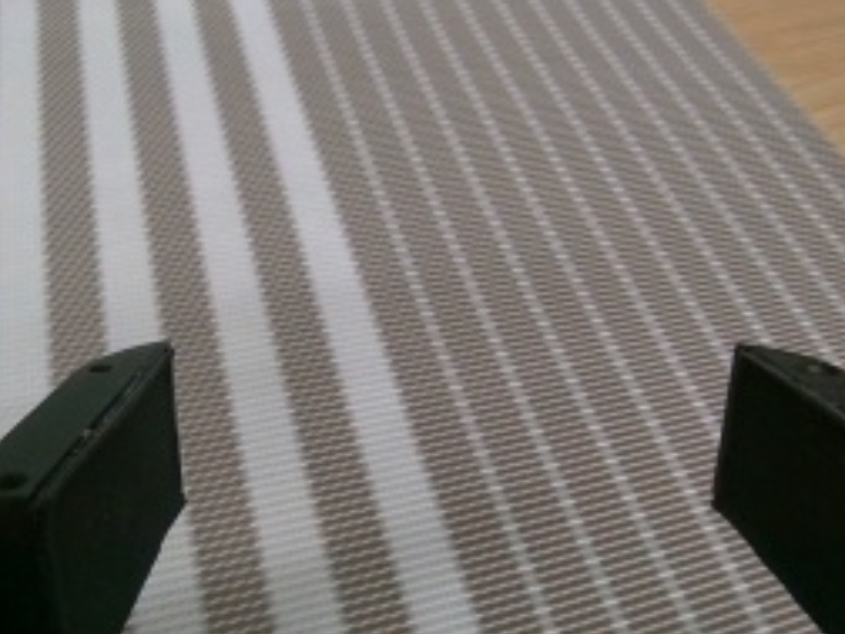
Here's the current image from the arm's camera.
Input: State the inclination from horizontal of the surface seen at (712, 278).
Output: 0°.
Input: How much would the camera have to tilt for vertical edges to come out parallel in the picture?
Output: 52°.
